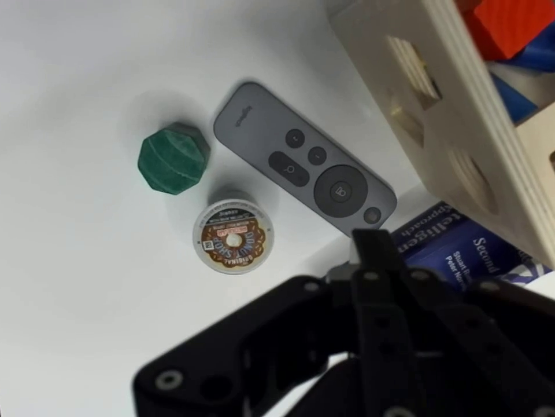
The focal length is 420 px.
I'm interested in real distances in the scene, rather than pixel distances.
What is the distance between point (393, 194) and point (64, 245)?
9.43 inches

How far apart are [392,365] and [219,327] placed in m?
0.04

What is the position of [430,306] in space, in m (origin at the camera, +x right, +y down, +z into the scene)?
(0.039, 0.025, 0.107)

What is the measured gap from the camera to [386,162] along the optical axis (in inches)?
12.00

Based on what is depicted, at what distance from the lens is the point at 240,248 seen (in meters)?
0.27

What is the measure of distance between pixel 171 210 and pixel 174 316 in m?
0.09

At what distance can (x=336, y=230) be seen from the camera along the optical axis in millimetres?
318

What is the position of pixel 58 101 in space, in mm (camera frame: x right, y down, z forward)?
(-141, -69, 279)

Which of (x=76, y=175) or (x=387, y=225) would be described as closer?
(x=76, y=175)

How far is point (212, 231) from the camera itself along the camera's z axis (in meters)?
0.26

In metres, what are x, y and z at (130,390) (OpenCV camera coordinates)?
(-0.028, 0.034, 0.081)

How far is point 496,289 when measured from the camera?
11.6cm

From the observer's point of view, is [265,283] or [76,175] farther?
[265,283]

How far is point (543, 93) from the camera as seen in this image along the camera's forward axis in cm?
28.3

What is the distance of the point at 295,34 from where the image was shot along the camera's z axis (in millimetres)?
275

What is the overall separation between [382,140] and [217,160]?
0.12 meters

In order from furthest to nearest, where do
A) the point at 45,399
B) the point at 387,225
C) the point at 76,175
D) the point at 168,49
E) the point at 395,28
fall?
the point at 45,399 > the point at 387,225 > the point at 76,175 > the point at 168,49 > the point at 395,28

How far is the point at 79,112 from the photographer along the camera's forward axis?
11.09 inches

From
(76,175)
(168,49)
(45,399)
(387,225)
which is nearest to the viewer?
(168,49)

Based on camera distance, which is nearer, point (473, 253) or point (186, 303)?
point (473, 253)

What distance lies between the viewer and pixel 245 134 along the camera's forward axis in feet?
0.94

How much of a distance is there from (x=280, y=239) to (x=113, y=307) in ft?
0.45

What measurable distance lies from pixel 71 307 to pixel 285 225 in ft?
0.56
